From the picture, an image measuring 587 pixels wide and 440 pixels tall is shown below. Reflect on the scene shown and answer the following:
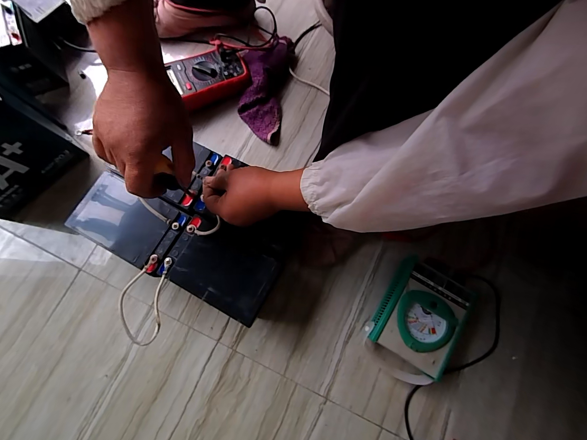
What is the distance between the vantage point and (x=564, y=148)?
0.399ft

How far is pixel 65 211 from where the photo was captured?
0.487m

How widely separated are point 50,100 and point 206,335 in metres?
0.553

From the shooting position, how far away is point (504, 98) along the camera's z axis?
128mm

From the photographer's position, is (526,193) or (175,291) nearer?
(526,193)

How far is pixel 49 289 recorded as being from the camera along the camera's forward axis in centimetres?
45.4

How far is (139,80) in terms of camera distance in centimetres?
25.0

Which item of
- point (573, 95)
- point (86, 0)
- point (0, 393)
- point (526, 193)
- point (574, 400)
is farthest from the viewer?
point (574, 400)

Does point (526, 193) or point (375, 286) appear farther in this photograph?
point (375, 286)

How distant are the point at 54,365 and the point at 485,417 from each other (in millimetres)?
719

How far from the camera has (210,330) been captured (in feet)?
1.450

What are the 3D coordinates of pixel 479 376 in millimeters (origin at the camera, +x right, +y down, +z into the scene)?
(323, 271, 448)

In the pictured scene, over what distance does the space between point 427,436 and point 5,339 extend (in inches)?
27.81

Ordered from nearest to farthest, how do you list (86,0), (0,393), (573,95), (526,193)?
(573,95) → (526,193) → (86,0) → (0,393)

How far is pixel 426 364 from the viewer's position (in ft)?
1.230

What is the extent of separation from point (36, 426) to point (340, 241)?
560 mm

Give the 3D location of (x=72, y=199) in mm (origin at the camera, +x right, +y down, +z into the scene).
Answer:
(-411, -38, 492)

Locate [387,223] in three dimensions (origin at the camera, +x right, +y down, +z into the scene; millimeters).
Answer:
(81, 3, 224)

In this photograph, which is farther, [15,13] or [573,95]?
[15,13]

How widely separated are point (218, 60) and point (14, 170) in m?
0.384

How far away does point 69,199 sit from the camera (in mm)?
491

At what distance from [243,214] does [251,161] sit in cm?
21.6

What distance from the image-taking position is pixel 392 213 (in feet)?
0.687
